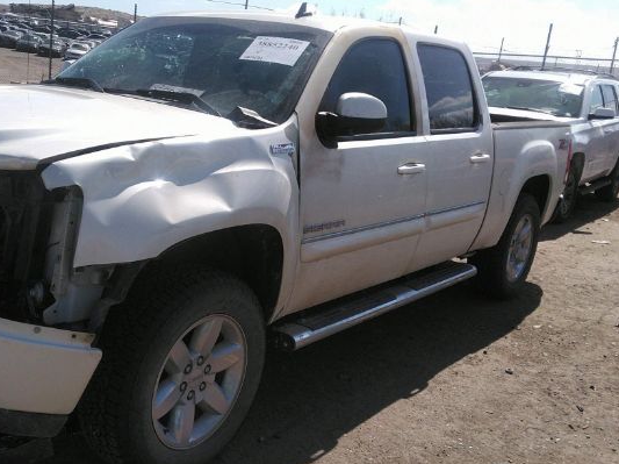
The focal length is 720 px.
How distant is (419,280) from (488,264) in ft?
4.26

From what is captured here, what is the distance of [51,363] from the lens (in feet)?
7.81

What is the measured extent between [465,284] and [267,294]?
3353mm

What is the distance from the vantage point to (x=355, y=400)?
4085 millimetres

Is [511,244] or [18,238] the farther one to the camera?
[511,244]

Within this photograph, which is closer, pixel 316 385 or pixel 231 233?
pixel 231 233

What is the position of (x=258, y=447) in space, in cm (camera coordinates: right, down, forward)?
(-25, 104, 345)

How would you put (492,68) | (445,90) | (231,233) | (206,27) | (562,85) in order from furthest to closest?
(492,68) > (562,85) > (445,90) > (206,27) > (231,233)

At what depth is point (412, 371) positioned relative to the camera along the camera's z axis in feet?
15.0

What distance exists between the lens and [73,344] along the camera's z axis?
7.95 ft

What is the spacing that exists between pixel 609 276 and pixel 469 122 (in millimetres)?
3257

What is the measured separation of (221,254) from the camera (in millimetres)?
3273

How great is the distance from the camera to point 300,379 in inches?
168

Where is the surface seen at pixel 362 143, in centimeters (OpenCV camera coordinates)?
(27, -45, 376)

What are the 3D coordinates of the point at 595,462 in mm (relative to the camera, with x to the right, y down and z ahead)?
(1418, 1150, 3725)

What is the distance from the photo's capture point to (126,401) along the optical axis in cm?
264

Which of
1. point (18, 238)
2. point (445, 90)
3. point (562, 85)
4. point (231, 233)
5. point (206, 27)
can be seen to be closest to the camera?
point (18, 238)

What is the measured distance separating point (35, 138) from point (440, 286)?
3.05 metres

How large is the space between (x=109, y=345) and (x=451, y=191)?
8.71 ft

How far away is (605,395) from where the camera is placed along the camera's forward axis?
4534 millimetres

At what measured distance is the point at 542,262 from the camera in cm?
772

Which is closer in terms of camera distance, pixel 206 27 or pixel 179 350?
pixel 179 350

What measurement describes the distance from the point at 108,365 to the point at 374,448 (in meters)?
1.55
